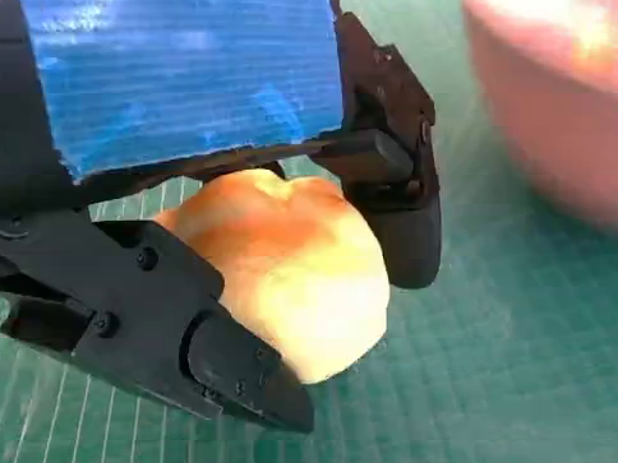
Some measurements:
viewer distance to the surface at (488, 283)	19.7 centimetres
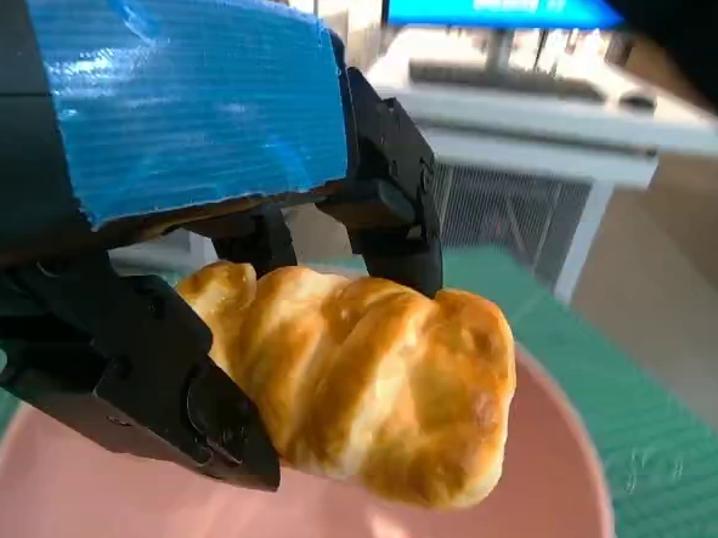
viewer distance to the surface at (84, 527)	15.9 centimetres
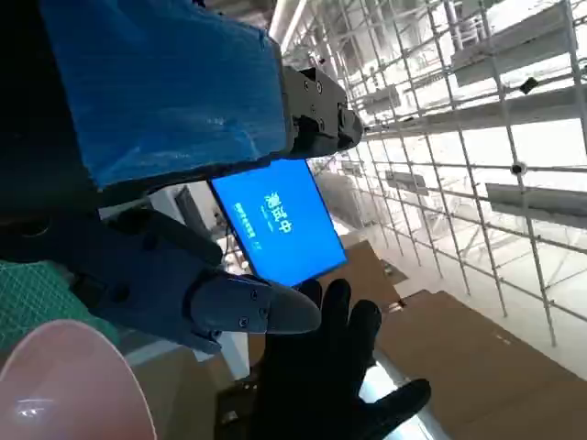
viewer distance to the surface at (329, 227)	127.5 centimetres
